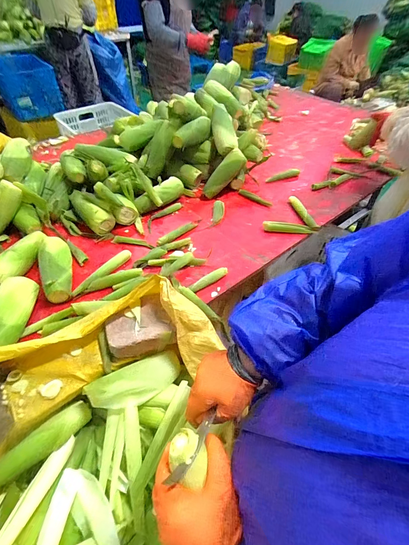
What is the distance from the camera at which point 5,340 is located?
1.710 feet

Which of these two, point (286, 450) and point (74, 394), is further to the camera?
point (74, 394)

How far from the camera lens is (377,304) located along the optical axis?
24.6 cm

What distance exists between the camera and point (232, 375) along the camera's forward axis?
1.191ft

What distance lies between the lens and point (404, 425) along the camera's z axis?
16.0cm

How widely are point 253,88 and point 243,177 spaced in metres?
0.828

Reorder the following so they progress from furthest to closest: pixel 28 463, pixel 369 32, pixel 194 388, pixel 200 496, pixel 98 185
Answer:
1. pixel 369 32
2. pixel 98 185
3. pixel 28 463
4. pixel 194 388
5. pixel 200 496

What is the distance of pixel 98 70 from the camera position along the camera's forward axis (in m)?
2.241

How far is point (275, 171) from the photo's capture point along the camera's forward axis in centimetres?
108.9

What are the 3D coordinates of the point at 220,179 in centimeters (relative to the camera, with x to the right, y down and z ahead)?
(5.7, -32.8, 95.1)

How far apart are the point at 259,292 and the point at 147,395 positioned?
0.301 metres

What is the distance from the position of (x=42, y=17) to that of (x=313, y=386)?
2756mm

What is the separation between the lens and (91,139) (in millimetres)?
1260

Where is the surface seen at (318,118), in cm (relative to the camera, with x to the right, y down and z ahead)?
(56.9, -76.9, 134.4)

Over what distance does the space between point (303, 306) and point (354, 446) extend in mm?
208

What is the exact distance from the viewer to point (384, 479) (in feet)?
0.495

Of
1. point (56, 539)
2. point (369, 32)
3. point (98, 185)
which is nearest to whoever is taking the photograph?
point (56, 539)

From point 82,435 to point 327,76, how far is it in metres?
2.865

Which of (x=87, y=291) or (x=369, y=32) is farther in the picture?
(x=369, y=32)

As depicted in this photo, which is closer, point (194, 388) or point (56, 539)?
point (194, 388)

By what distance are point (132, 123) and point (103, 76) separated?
5.884 ft

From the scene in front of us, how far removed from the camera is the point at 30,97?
2057 millimetres

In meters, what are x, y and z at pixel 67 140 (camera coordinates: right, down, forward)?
(-0.629, -0.610, 1.239)
